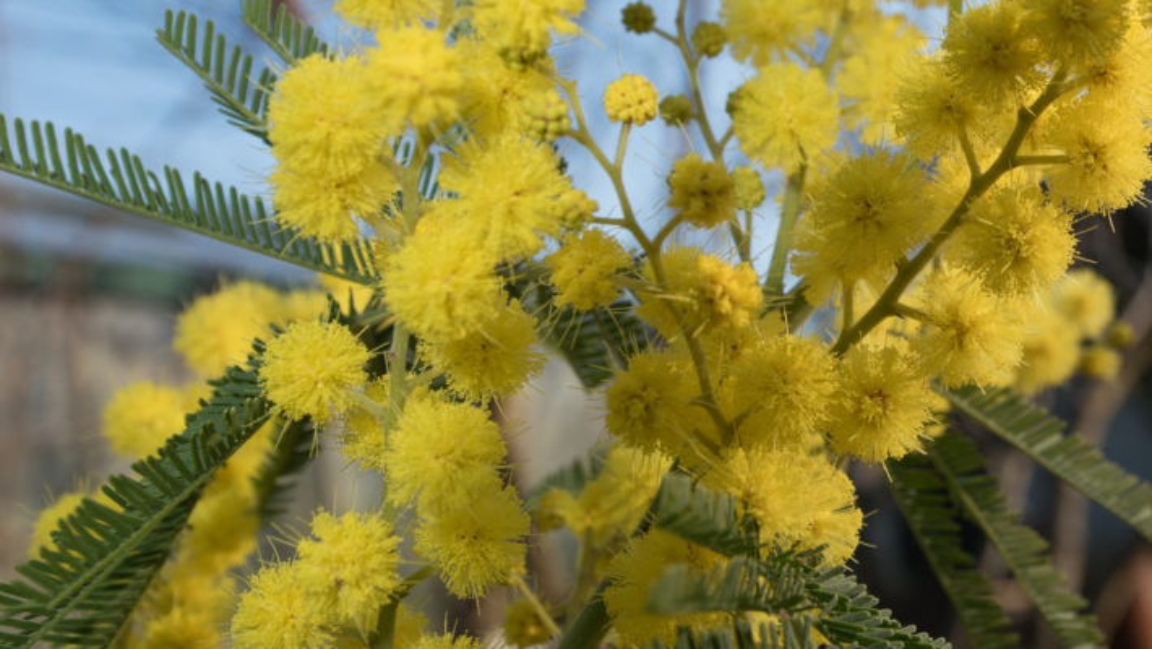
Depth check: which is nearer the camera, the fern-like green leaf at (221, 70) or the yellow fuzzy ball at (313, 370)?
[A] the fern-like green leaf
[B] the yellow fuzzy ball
B
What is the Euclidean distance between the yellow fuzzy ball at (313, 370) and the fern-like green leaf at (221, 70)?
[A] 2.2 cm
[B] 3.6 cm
B
